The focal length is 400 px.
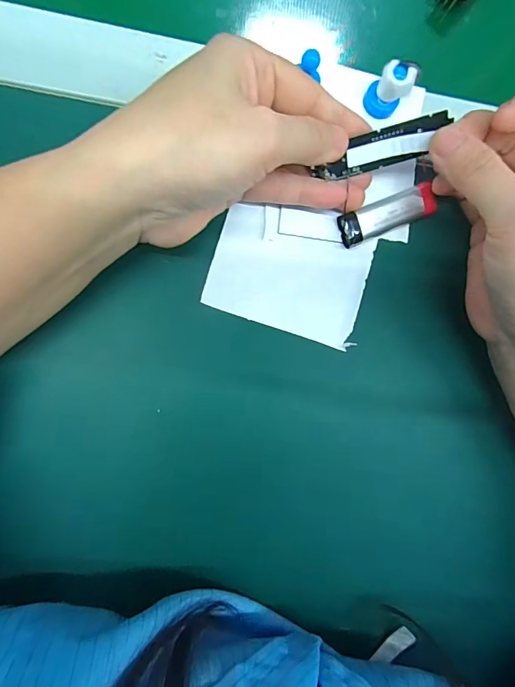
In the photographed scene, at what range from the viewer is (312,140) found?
16.5cm

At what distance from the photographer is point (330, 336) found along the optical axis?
8.27 inches

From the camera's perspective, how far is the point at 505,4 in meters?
0.735

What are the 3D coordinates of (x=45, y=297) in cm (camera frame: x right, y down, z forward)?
(-8.5, -1.8, 16.0)

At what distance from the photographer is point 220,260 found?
0.203 m

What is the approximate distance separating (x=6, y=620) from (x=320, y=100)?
0.252 meters

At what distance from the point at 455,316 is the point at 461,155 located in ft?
0.275

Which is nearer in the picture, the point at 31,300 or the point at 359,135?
the point at 31,300

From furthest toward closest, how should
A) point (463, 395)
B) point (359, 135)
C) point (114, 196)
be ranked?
point (463, 395) → point (359, 135) → point (114, 196)

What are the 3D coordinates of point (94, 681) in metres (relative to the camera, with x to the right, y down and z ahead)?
(-0.054, 0.112, 0.132)

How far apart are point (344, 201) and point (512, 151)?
82mm

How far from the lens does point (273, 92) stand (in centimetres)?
16.8

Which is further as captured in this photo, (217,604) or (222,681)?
(217,604)

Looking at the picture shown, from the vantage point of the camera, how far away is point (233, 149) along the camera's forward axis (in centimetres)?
14.1

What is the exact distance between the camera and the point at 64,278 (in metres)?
0.156

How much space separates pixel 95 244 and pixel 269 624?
19.7cm

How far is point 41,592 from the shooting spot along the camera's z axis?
0.622ft

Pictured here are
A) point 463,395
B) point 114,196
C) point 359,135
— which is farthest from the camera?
point 463,395

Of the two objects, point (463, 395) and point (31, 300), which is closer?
point (31, 300)

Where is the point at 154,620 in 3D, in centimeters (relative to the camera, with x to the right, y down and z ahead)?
(-4.1, 11.1, 15.9)

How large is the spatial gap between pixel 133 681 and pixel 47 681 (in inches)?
1.32

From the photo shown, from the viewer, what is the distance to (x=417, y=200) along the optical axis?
210mm
